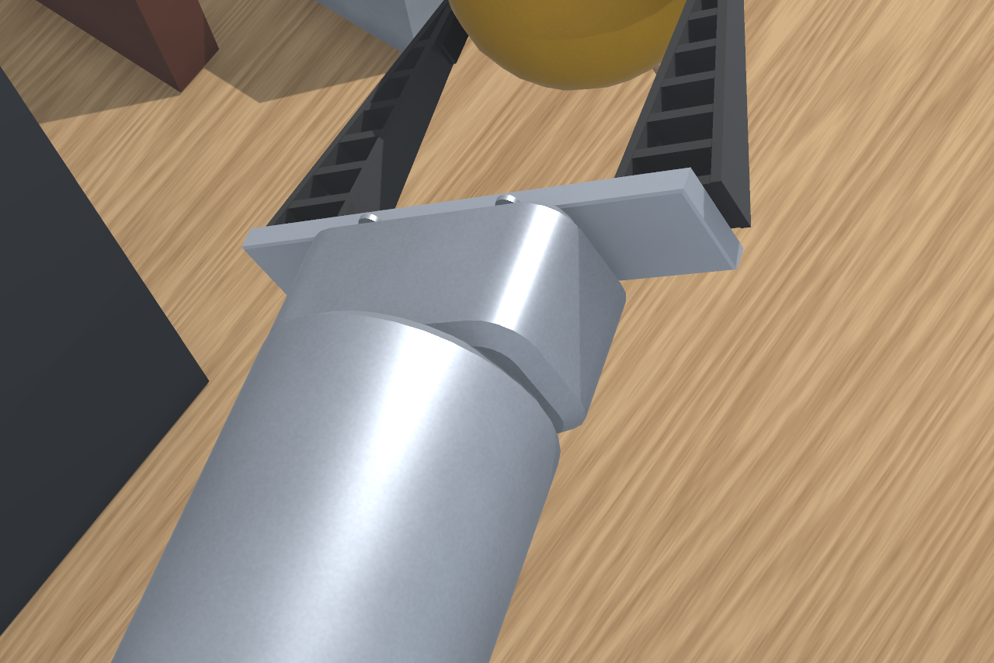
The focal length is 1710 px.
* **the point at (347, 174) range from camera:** 0.4 metres
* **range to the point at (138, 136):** 1.6 metres
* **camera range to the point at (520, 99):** 1.5 metres
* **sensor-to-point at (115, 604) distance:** 1.4 metres
